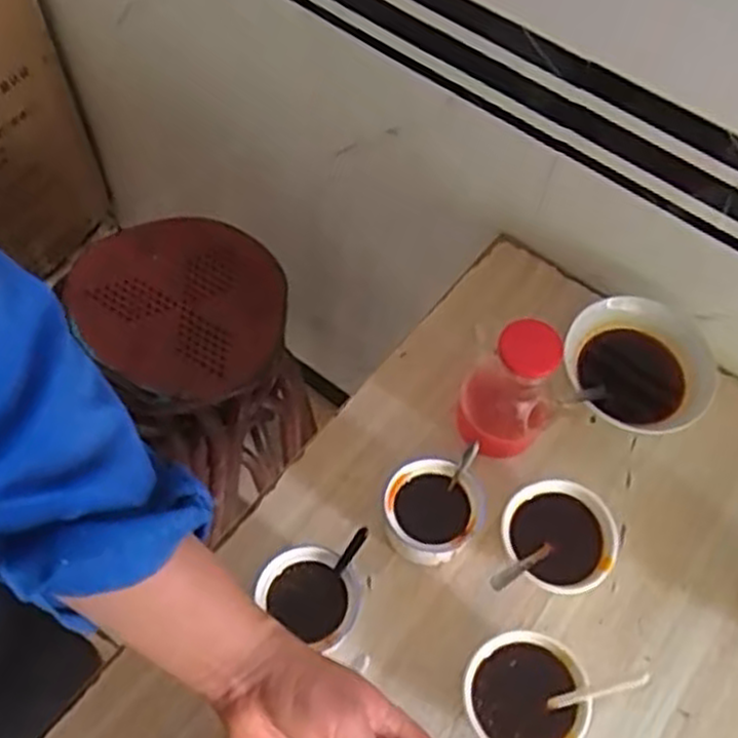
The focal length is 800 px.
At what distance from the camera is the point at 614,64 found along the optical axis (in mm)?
680

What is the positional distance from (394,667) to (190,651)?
25.1 cm

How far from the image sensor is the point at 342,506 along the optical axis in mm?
747

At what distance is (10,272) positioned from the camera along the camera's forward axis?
16.30 inches

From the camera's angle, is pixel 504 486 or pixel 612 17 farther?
pixel 504 486

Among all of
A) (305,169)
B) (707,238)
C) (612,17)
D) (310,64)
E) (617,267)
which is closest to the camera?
(612,17)

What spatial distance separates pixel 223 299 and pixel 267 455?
259 millimetres

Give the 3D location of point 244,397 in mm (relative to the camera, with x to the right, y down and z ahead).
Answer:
(-156, 36, 1002)

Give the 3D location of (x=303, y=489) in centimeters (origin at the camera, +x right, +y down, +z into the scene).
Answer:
(-6.2, 11.3, 75.3)

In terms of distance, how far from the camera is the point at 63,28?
4.145ft

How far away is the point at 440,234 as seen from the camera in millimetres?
1030

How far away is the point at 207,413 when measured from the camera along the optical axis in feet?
3.176

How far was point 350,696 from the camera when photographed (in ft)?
1.592

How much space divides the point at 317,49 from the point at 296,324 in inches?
24.94

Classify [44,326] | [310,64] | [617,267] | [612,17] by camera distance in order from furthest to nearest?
1. [310,64]
2. [617,267]
3. [612,17]
4. [44,326]

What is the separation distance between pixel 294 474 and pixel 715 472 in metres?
0.413

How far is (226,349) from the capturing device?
993 millimetres

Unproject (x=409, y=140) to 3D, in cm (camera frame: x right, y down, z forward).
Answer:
(4.6, -26.4, 91.8)

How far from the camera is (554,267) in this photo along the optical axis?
88.4cm

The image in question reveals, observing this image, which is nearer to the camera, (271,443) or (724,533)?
(724,533)

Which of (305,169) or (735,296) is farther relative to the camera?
(305,169)

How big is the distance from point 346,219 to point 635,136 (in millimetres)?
527

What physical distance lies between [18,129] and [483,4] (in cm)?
86.9
